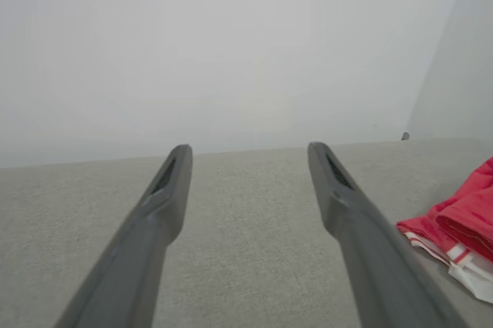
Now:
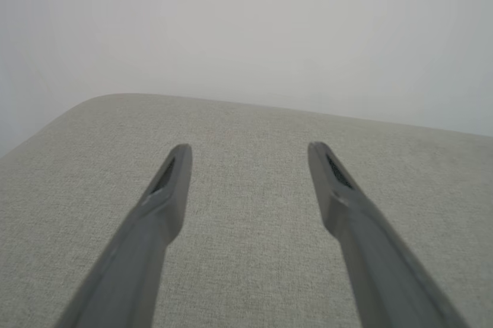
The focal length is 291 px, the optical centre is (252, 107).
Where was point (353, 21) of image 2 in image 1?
[222, 48]
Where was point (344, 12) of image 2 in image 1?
[209, 38]
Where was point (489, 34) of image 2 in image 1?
[365, 50]
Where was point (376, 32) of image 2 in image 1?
[251, 59]
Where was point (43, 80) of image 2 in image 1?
out of view
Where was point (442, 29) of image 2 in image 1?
[320, 49]
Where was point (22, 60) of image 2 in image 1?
out of view
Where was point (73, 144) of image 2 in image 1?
out of view
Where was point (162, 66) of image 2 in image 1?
out of view
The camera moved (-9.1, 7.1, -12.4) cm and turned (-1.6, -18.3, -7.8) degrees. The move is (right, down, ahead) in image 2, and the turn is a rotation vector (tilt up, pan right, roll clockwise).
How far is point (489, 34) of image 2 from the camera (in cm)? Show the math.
Match in image 1: (365, 50)
Lens distortion: too large to triangulate
Depth by eye ≈ 61.5 cm
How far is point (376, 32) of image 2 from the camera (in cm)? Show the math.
Match in image 1: (251, 59)
Lens distortion: small
Corrected for the turn = (251, 59) rotated by (1.6, 18.3, 7.8) degrees = (355, 55)
Parallax in y = 55 - 32 = 23 px
Pixels from centre = 55 - 107 = -52 px
Depth = (focal length · move down - pixels from centre · move ahead) / parallax = (291 · 7.1 - (-52) · (-12.4)) / 23 = (2066.1 - 644.8) / 23 = 1421.3 / 23 = 61.8 cm
